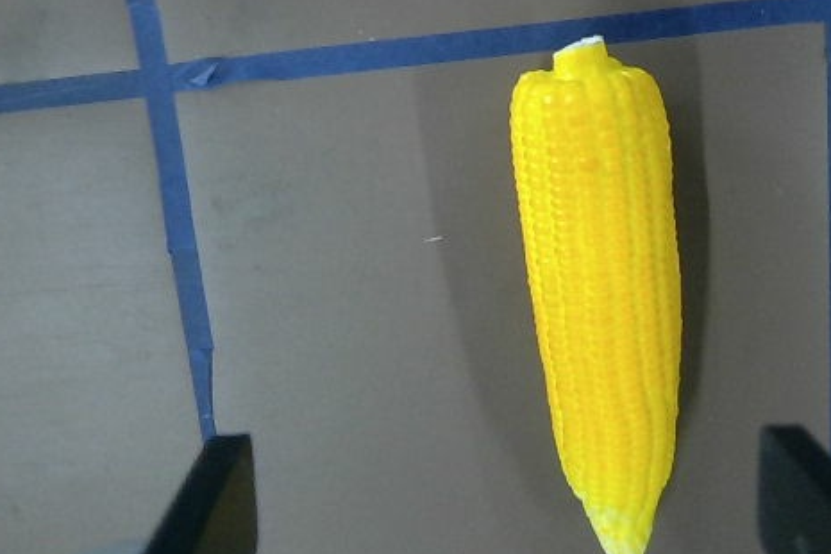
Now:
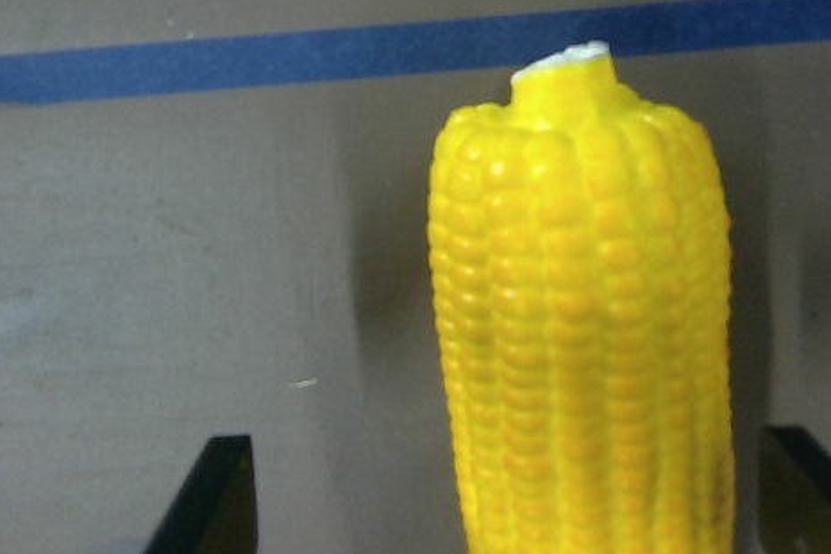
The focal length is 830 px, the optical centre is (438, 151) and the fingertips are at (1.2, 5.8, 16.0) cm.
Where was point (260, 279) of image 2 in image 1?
[408, 178]
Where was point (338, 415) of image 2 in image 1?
[454, 257]
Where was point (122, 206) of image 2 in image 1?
[330, 138]
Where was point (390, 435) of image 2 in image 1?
[484, 269]
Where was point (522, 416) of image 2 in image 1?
[563, 223]
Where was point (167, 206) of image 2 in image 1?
[355, 137]
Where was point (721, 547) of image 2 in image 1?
[670, 291]
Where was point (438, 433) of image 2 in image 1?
[513, 265]
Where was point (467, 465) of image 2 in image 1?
[534, 260]
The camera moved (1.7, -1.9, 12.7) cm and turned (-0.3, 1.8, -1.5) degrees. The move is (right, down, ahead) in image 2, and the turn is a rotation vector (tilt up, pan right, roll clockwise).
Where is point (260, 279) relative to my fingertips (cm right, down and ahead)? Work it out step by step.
Match in image 1: (408, 178)
Lens distortion: small
Corrected for the turn = (408, 178) rotated by (0.3, -1.8, 1.5) degrees = (381, 173)
Shift in x = 381 − 260 = 121 px
Pixels from centre = 381 − 438 = -57 px
Depth = (focal length × move right − pixels from centre × move ahead) ÷ shift = (830 × 1.7 − (-57) × 12.7) ÷ 121 = (1411 − (-723.9)) ÷ 121 = 2134.9 ÷ 121 = 17.6 cm
Right of the camera = (x − centre x) × depth ÷ focal length = (260 − 438) × 17.6 ÷ 830 = -3.8 cm
Down from the camera = (y − centre y) × depth ÷ focal length = (279 − 151) × 17.6 ÷ 830 = 2.7 cm
From the fingertips = (right, down, depth) − fingertips = (-3.8, 2.7, 17.6) − (1.2, 5.8, 16.0) = (-5.0, -3.1, 1.6) cm
If I closed now, would that point be between the fingertips? no
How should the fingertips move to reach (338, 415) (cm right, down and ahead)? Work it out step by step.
Match in image 1: (454, 257)
Lens distortion: small
Corrected for the turn = (454, 257) rotated by (0.3, -1.8, 1.5) degrees = (425, 253)
Shift in y = 253 − 415 = -162 px
Pixels from centre = 253 − 151 = 102 px
Depth = (focal length × move down − pixels from centre × move ahead) ÷ shift = (830 × (-1.9) − 102 × 12.7) ÷ (-162) = (-1577 − 1295.4) ÷ (-162) = -2872.4 ÷ (-162) = 17.7 cm
Right of the camera = (x − centre x) × depth ÷ focal length = (338 − 438) × 17.7 ÷ 830 = -2.1 cm
Down from the camera = (y − centre y) × depth ÷ focal length = (415 − 151) × 17.7 ÷ 830 = 5.6 cm
From the fingertips = (right, down, depth) − fingertips = (-2.1, 5.6, 17.7) − (1.2, 5.8, 16.0) = (-3.3, -0.2, 1.7) cm
If I closed now, would that point be between the fingertips? no
